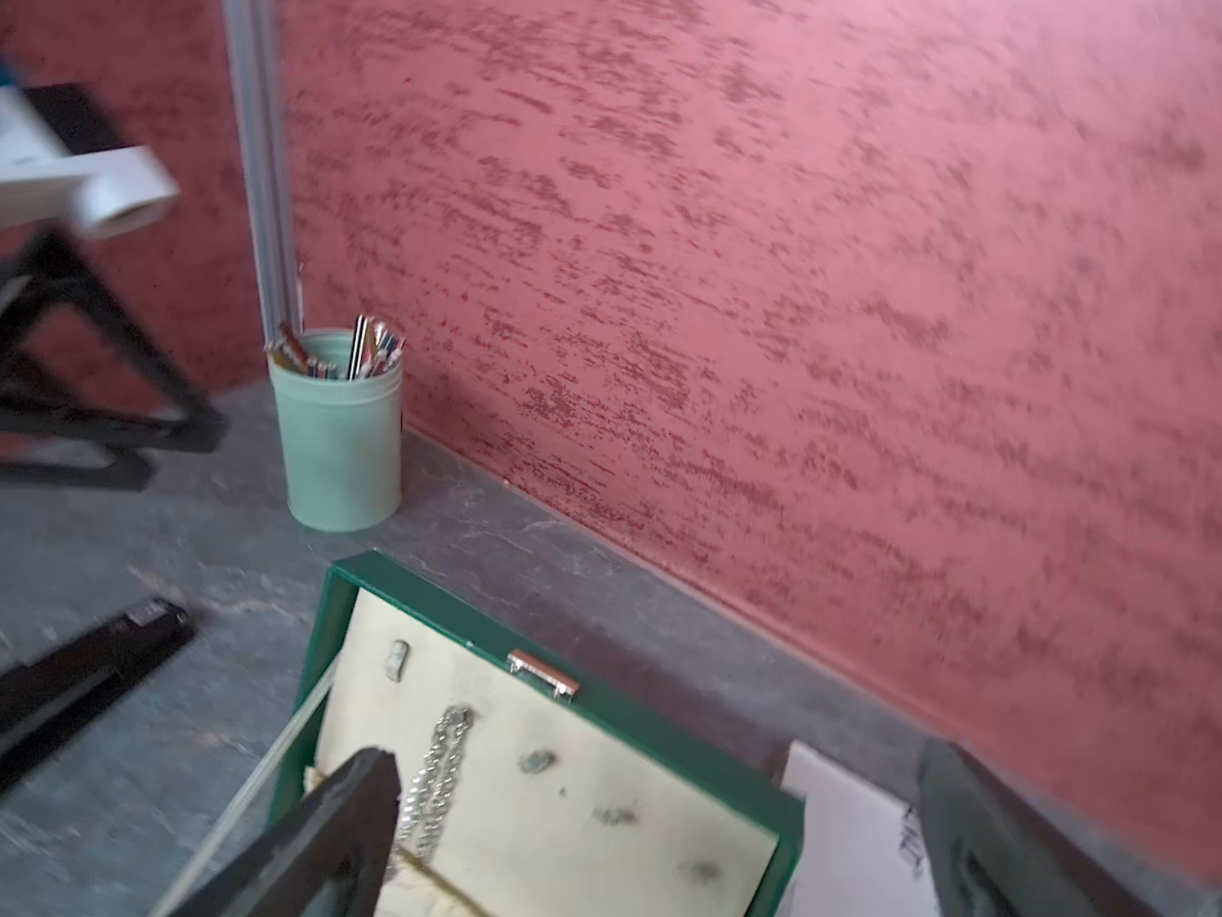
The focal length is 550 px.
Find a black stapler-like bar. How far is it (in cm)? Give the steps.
Position in the image: (37, 713)
Edges: (10, 666), (61, 749)
Size in the image = sqrt((61 - 10)^2 + (749 - 666)^2) = 97 px
Actual size: about 6.1 cm
Depth = focal length * actual size / size in the image = 550 * 6.1 / 97 = 34.6 cm
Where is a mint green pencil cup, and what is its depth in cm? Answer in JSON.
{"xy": [342, 444], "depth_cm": 50.4}
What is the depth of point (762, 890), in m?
0.215
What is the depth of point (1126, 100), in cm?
33.8
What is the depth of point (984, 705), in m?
0.533
